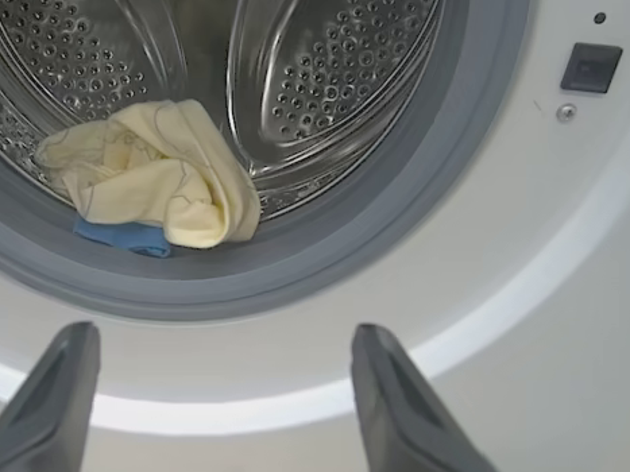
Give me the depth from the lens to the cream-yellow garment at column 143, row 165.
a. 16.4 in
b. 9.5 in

a.

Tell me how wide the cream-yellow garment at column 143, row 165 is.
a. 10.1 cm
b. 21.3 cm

a.

